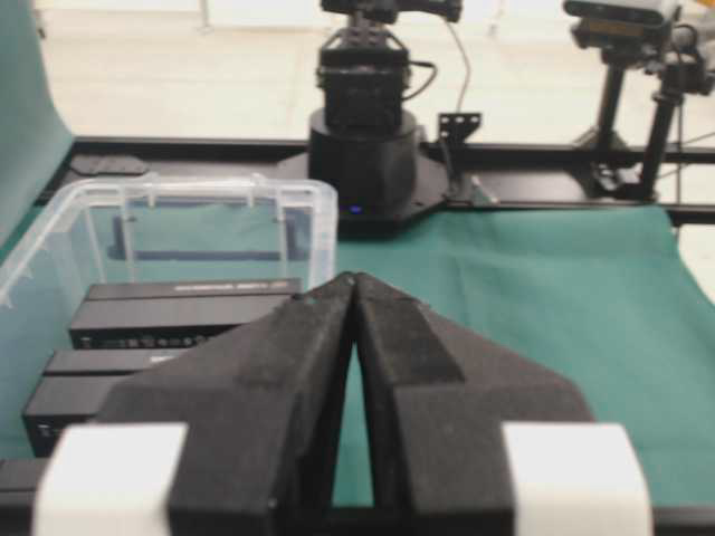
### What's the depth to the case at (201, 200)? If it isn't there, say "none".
0.522 meters.

